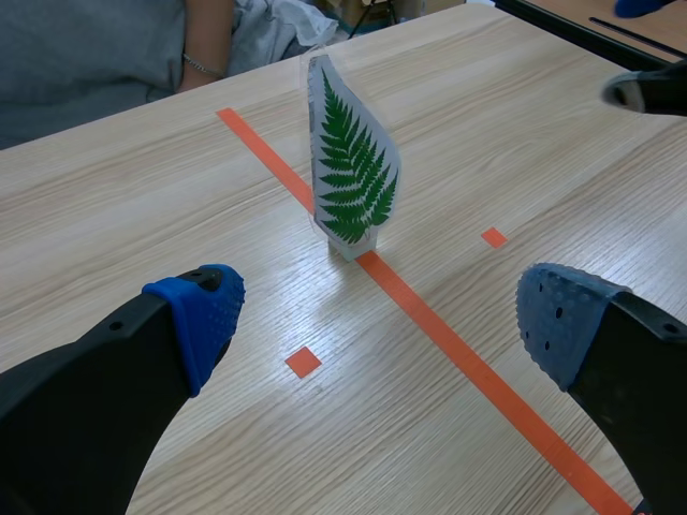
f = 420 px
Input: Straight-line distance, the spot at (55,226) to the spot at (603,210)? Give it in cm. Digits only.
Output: 53
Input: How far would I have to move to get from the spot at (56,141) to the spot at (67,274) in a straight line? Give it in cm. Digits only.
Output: 19
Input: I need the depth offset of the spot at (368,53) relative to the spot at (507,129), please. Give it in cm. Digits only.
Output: 9
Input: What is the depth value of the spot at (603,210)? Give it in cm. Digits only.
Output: 42
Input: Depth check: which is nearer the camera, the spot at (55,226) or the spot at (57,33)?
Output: spot at (55,226)
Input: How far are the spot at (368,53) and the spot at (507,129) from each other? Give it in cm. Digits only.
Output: 23
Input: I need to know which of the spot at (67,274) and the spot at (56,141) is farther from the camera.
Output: spot at (56,141)
